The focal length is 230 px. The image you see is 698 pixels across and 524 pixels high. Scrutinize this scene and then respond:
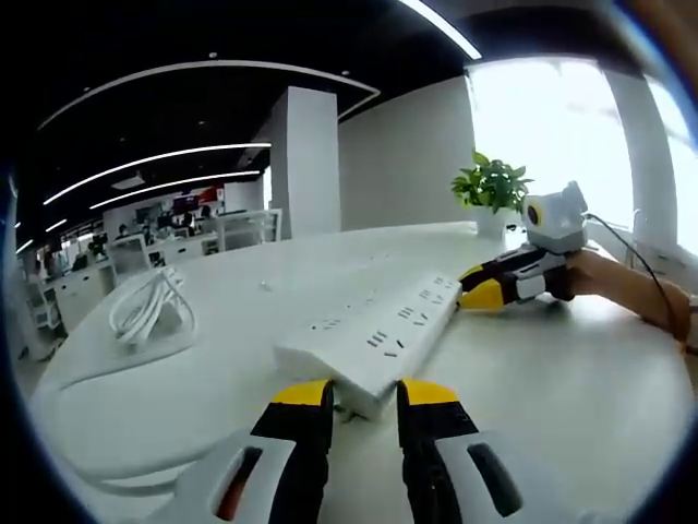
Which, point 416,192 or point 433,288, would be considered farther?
point 416,192

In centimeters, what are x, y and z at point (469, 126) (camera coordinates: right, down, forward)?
(119.7, -161.2, 191.5)

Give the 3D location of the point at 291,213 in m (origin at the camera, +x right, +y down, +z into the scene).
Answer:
(-0.795, -0.720, 2.574)

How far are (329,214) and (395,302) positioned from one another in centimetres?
284.1

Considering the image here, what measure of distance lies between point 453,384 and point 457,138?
8.863 feet

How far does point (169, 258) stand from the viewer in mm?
1570

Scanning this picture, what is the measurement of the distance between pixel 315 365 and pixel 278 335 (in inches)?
4.19

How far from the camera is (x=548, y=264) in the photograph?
0.193 m

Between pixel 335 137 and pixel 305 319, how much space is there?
3.093 m

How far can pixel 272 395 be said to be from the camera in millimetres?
133

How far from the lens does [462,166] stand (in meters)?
2.128

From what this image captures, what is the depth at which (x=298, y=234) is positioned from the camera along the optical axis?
267.7 centimetres

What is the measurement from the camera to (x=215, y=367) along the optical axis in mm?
156

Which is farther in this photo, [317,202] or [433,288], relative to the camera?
[317,202]

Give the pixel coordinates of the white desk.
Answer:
(568, 382)

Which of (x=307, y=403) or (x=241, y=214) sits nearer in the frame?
(x=307, y=403)

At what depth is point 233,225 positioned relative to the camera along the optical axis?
128.6 cm

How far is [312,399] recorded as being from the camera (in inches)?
3.42
